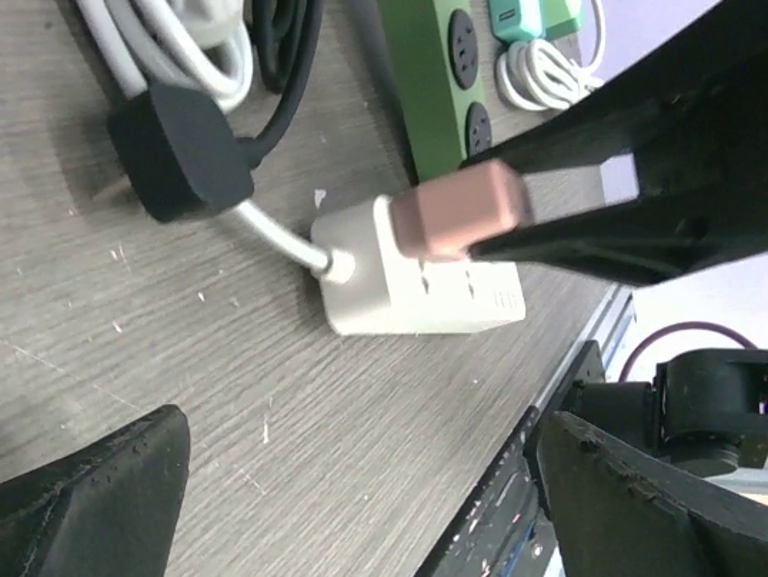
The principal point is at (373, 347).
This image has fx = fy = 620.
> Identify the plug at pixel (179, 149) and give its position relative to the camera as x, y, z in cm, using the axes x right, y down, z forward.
[-5.0, -5.1, 15.8]
